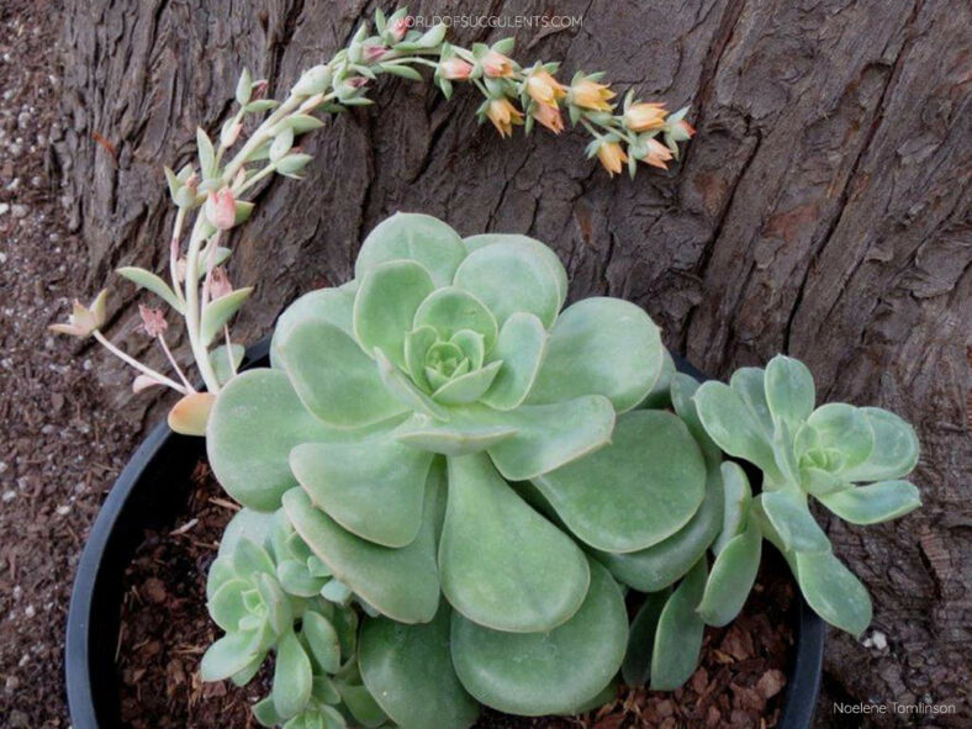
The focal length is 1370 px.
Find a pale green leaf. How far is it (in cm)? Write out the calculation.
Position in the image: (505, 555)
Edge pixels: (448, 459), (554, 626)
Span in the image = √((554 - 448)² + (626 - 459)²) = 198 px
Actual span ≈ 6.5 cm
Depth = focal length · actual span / span in the image = 1370 · 6.5 / 198 = 45.0 cm
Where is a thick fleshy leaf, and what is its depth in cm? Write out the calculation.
Position in the image: (545, 656)
Edge pixels: (463, 683), (627, 629)
Span in the image = √((627 - 463)² + (683 - 629)²) = 173 px
Actual span ≈ 5.8 cm
Depth = focal length · actual span / span in the image = 1370 · 5.8 / 173 = 45.9 cm
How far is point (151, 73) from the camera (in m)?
0.634
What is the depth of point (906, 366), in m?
0.610
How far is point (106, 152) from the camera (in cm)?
65.4
